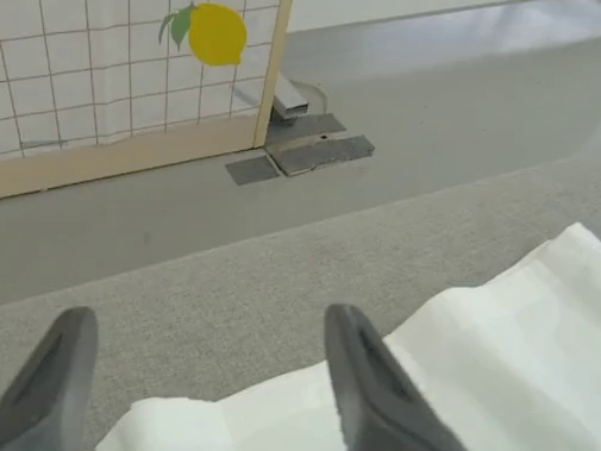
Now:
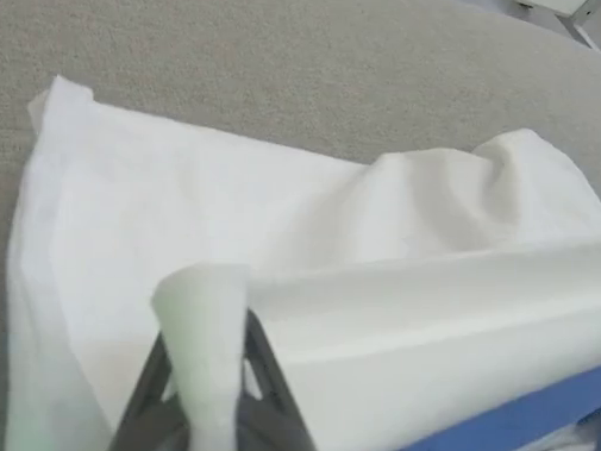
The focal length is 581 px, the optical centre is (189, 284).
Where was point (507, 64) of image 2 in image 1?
out of view
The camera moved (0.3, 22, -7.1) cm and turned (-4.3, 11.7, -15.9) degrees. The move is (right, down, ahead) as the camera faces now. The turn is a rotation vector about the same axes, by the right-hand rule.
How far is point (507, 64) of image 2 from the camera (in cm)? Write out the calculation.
Same point in image 1: out of view, so can't triangulate
Estimated depth ≈ 44.8 cm
